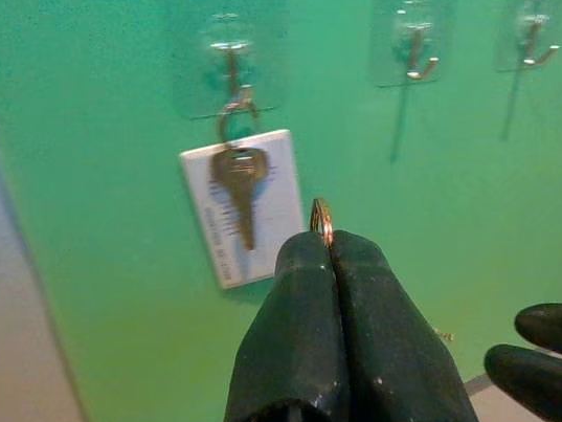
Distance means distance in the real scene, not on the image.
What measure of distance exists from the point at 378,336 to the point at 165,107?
0.152m

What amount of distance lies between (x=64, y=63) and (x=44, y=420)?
0.199 meters

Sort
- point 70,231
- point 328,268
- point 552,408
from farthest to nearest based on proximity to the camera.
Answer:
point 70,231 → point 552,408 → point 328,268

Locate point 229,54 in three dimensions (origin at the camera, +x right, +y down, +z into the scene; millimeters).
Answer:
(-22, -68, 186)

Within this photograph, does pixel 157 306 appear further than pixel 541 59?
No

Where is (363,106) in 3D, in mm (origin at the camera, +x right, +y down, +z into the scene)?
(44, -55, 225)

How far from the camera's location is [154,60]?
17.5 centimetres

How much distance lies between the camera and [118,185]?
191mm

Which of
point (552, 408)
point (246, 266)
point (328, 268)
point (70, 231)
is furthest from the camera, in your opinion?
point (246, 266)

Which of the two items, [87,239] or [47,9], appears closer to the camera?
[47,9]

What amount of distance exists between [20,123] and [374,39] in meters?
0.163

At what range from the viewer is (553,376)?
154mm

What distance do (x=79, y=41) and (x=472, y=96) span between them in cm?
21.4

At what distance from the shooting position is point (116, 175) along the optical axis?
18.8cm

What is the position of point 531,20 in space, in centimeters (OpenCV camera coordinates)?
(14.9, -11.4, 24.8)

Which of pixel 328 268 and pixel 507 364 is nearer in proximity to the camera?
pixel 328 268

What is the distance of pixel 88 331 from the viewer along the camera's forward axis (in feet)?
0.714

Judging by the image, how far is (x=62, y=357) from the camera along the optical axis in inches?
8.87

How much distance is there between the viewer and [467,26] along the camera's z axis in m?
0.231

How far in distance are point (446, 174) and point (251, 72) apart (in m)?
0.151

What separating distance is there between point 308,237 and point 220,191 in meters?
0.113

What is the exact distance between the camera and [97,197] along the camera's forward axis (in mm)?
190

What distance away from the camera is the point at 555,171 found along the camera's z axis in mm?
326
